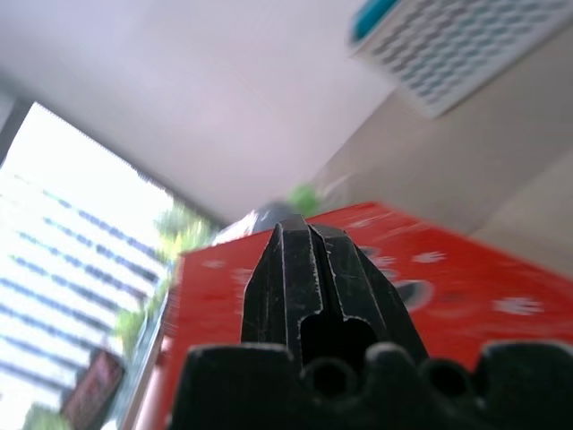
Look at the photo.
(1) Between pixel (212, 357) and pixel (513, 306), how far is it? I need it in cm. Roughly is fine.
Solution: It's about 13 centimeters.
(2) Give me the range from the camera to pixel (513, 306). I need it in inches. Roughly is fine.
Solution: It's 6 inches away.
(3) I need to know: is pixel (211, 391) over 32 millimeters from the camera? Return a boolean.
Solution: True
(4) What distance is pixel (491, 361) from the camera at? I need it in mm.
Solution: Roughly 55 millimeters from the viewpoint.
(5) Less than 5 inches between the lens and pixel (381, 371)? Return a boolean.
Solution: True
